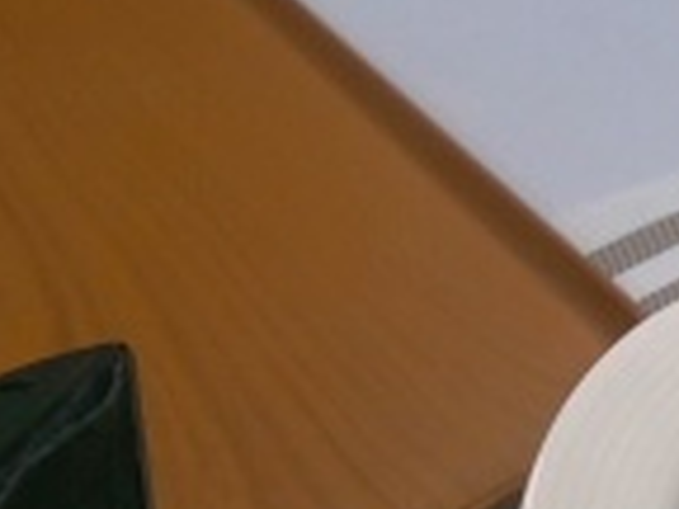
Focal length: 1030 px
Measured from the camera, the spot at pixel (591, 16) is 0.40 m away.
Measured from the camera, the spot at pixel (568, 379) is 0.26 m away.
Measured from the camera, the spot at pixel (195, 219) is 0.31 m away.
